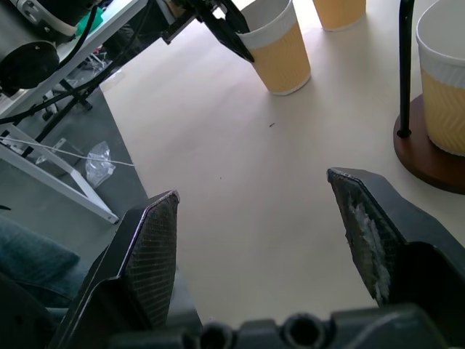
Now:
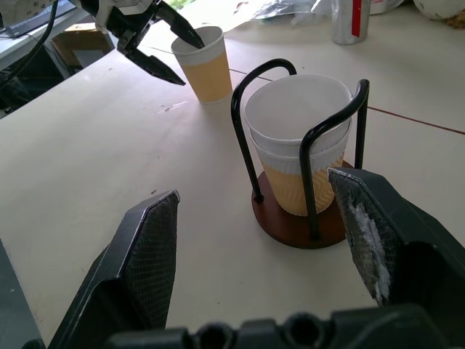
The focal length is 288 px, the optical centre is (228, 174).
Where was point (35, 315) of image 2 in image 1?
hidden
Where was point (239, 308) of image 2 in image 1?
hidden
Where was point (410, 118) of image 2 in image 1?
out of view
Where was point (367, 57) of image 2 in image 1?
out of view
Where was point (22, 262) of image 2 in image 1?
hidden
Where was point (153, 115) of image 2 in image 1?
hidden
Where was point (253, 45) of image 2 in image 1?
out of view
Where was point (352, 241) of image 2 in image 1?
on the gripper
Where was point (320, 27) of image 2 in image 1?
out of view
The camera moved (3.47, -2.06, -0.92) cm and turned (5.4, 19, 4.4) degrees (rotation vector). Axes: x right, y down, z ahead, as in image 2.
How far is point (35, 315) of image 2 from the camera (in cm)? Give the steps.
Match in image 1: hidden, so can't triangulate
Depth ≈ 26.3 cm
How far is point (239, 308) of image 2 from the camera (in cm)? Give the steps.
Match in image 1: hidden, so can't triangulate
Depth ≈ 20.6 cm
